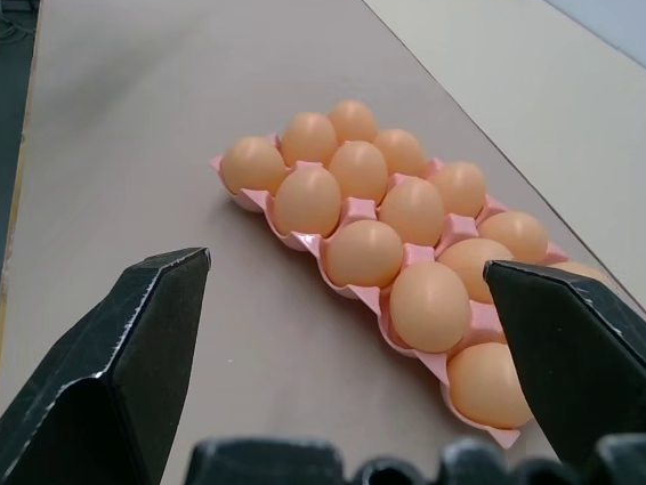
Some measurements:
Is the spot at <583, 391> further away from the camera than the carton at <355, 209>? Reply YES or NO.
NO

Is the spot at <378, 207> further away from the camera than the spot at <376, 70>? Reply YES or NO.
NO

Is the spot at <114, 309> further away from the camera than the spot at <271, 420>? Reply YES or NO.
NO

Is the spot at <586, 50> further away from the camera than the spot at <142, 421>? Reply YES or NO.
YES

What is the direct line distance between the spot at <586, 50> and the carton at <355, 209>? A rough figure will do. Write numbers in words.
sixty-one centimetres

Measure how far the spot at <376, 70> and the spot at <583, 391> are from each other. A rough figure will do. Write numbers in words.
forty-seven centimetres

